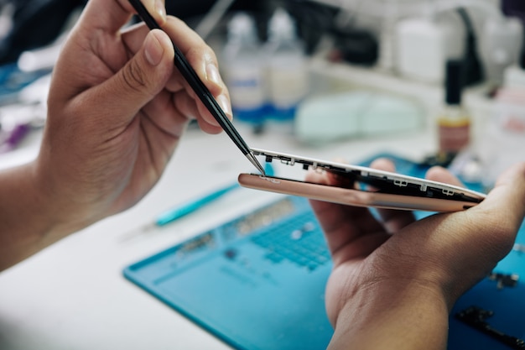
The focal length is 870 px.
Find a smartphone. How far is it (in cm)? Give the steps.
Position in the image: (367, 177)
Opposite edges: (241, 174), (481, 201)
Size in pixels = √((481 − 241)² + (201 − 174)²) = 242 px
Real size ≈ 13.5 cm
Distance from the camera = focal length × real size ÷ size in pixels = 870 × 13.5 ÷ 242 = 48.5 cm
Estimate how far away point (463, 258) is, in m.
0.51
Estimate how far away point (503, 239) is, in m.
0.51
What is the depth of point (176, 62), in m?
0.55
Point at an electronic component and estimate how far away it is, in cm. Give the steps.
Position in the image: (486, 327)
Opposite edges: (462, 310), (524, 348)
Size in pixels = √((524 − 462)² + (348 − 310)²) = 73 px
Real size ≈ 4.5 cm
Distance from the camera = focal length × real size ÷ size in pixels = 870 × 4.5 ÷ 73 = 53.6 cm
